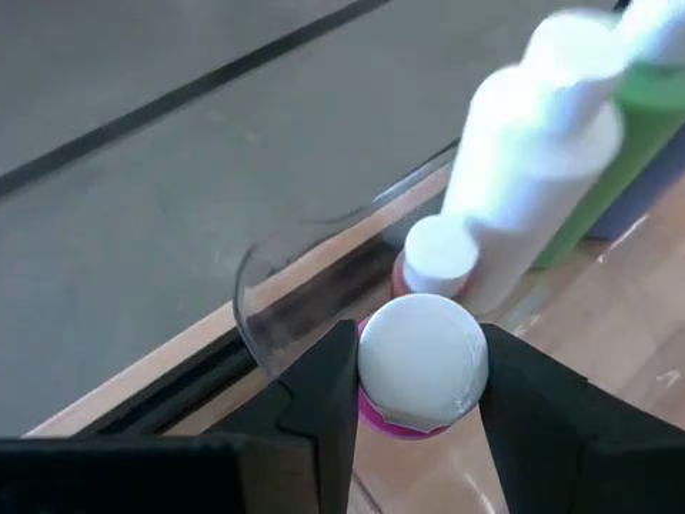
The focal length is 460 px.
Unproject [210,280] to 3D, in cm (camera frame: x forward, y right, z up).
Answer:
(119.6, -33.2, -6.0)

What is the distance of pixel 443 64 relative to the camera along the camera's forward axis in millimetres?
1489

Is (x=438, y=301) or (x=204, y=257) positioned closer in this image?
(x=438, y=301)

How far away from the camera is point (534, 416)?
0.07 metres

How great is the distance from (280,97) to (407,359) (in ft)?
4.82

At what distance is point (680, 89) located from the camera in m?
0.15

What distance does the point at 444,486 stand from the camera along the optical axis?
224mm

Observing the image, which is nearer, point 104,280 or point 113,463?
point 113,463

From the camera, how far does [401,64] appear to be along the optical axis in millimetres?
1496

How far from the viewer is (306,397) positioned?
0.07 m

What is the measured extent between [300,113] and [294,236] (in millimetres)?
1231

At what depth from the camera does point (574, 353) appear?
24.9 centimetres

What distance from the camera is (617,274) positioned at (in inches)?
10.52

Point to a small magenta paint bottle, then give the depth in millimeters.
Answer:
(418, 371), 90 millimeters

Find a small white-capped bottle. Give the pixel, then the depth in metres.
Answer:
(437, 259), 0.165 metres

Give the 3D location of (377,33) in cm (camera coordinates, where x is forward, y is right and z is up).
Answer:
(156.1, 12.0, 75.7)

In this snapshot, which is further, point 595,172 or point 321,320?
point 321,320

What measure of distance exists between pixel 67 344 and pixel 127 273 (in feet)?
0.69

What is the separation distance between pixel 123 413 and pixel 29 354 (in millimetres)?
1100
